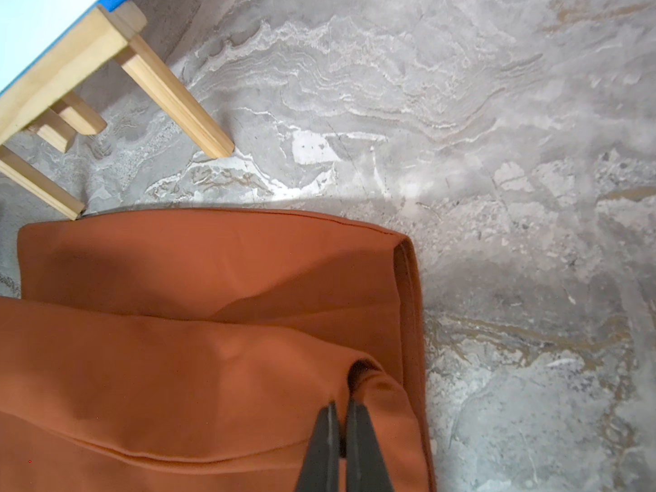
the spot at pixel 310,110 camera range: 0.194 m
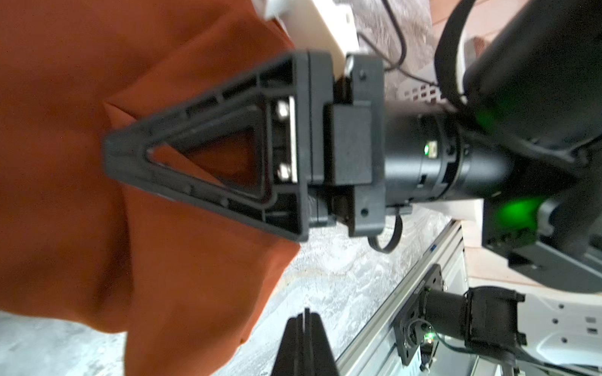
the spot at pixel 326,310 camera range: 0.265 m
